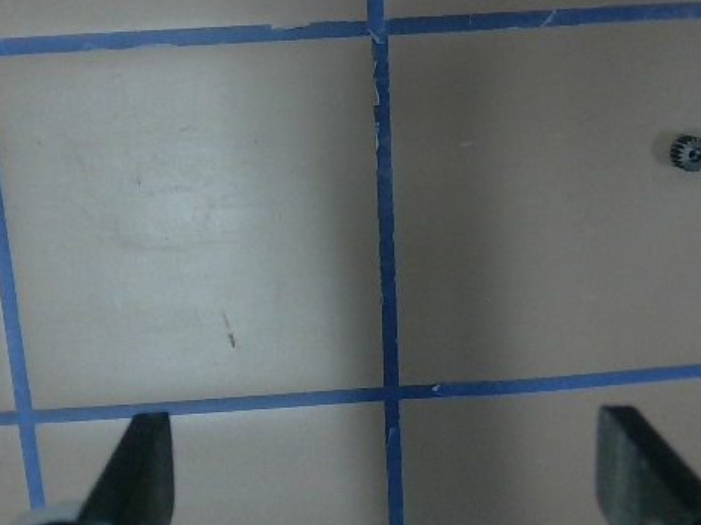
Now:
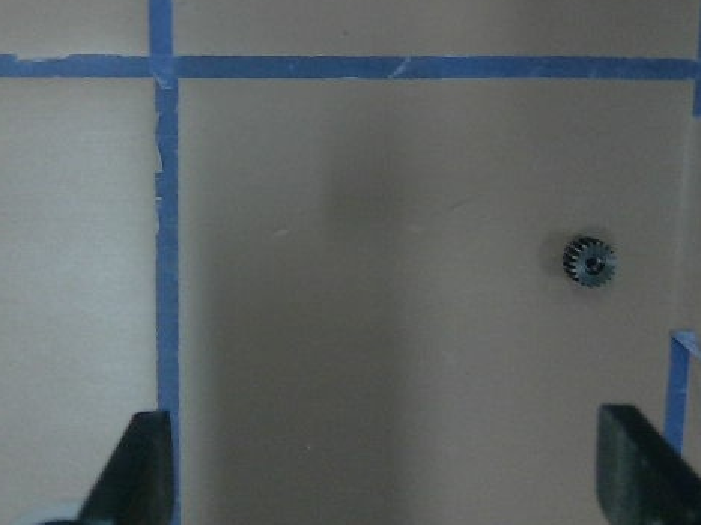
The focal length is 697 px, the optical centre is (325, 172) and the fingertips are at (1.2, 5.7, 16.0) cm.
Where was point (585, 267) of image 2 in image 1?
[688, 157]
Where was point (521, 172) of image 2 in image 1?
[638, 90]
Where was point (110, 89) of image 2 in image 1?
[340, 46]
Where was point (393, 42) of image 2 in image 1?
[543, 0]
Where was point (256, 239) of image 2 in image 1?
[448, 150]
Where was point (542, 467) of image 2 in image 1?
[658, 307]
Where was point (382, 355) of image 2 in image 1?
[540, 231]
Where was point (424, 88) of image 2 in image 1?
[567, 32]
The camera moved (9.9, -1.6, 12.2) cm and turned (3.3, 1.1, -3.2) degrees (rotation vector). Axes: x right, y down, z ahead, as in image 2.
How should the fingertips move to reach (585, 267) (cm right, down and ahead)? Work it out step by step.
Same point in image 1: (688, 157)
Lens distortion: small
With the camera's turn undone = (688, 157) rotated by (-3.3, -1.1, 3.2) degrees = (671, 217)
Parallax in x = 671 - 585 = 86 px
Pixels from centre = 671 - 325 = 346 px
Depth = (focal length * move right - pixels from centre * move ahead) / parallax = (697 * 9.9 - 346 * 12.2) / 86 = (6900.3 - 4221.2) / 86 = 2679.1 / 86 = 31.2 cm
Right of the camera = (x - centre x) * depth / focal length = (585 - 325) * 31.2 / 697 = 11.6 cm
Down from the camera = (y - centre y) * depth / focal length = (267 - 172) * 31.2 / 697 = 4.3 cm
Offset = (right, down, depth) - fingertips = (11.6, 4.3, 31.2) - (1.2, 5.7, 16.0) = (10.4, -1.4, 15.2) cm
If I closed now, would that point be between the fingertips? no
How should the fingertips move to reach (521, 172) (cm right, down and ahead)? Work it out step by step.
Same point in image 1: (638, 90)
Lens distortion: small
With the camera's turn undone = (638, 90) rotated by (-3.3, -1.1, 3.2) degrees = (624, 148)
Parallax in x = 624 - 521 = 103 px
Pixels from centre = 624 - 325 = 299 px
Depth = (focal length * move right - pixels from centre * move ahead) / parallax = (697 * 9.9 - 299 * 12.2) / 103 = (6900.3 - 3647.8) / 103 = 3252.5 / 103 = 31.6 cm
Right of the camera = (x - centre x) * depth / focal length = (521 - 325) * 31.6 / 697 = 8.9 cm
Down from the camera = (y - centre y) * depth / focal length = (172 - 172) * 31.6 / 697 = 0.0 cm
Offset = (right, down, depth) - fingertips = (8.9, 0.0, 31.6) - (1.2, 5.7, 16.0) = (7.7, -5.7, 15.6) cm
If I closed now, would that point be between the fingertips? no
